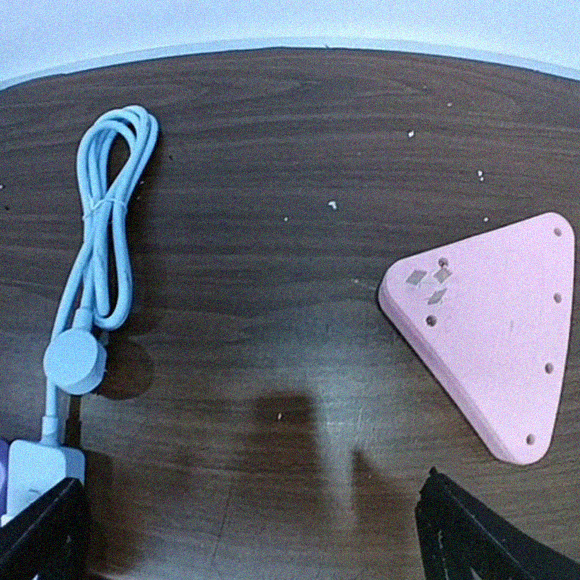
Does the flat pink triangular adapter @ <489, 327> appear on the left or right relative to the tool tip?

Right.

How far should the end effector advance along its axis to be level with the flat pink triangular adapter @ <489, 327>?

Approximately 104 mm.

